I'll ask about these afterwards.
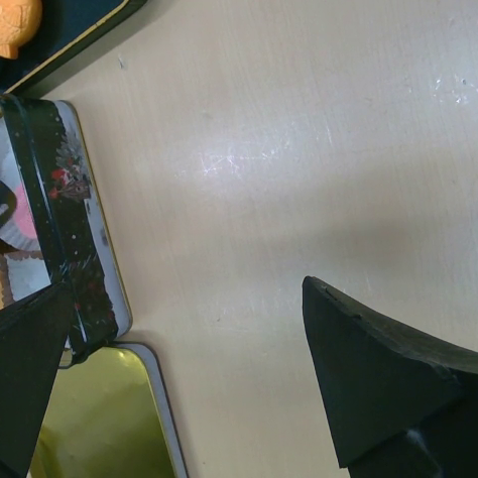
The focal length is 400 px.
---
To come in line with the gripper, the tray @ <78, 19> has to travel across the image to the right.
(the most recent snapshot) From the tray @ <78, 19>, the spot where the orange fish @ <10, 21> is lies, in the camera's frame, 4.4 cm left, 0.0 cm down and 0.1 cm forward.
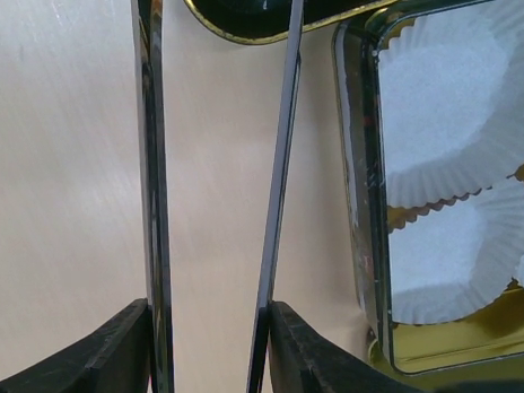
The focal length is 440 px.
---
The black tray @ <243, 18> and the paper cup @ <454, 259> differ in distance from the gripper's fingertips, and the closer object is the black tray.
